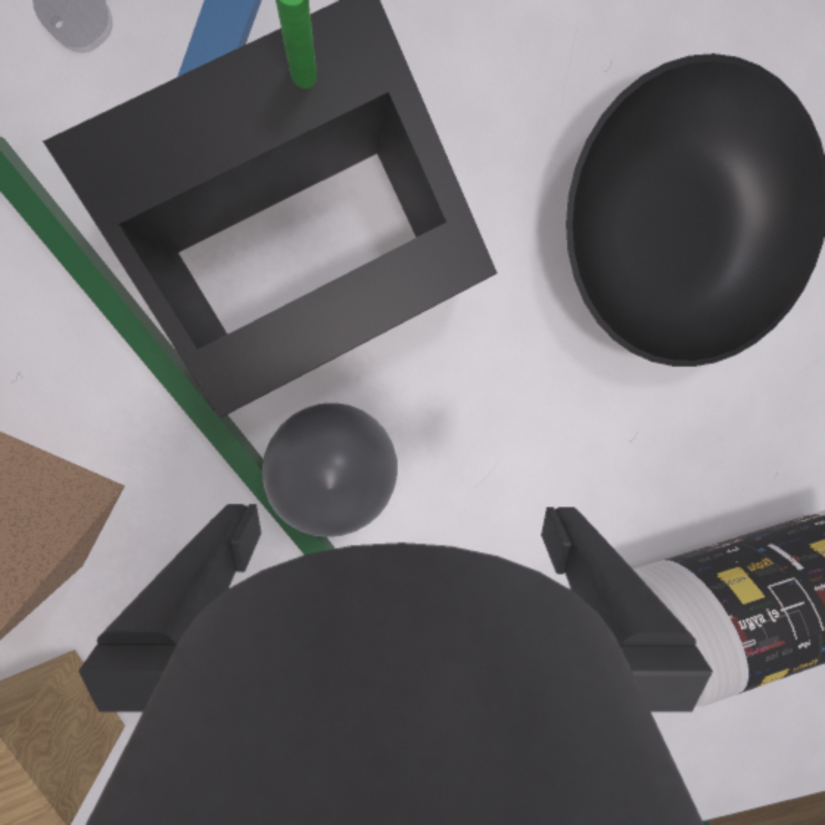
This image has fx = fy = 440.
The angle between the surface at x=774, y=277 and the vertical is 43°.
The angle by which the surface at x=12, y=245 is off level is 0°.
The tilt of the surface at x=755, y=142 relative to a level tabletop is 40°.
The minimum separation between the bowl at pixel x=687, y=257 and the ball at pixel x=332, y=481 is 4.1 inches.
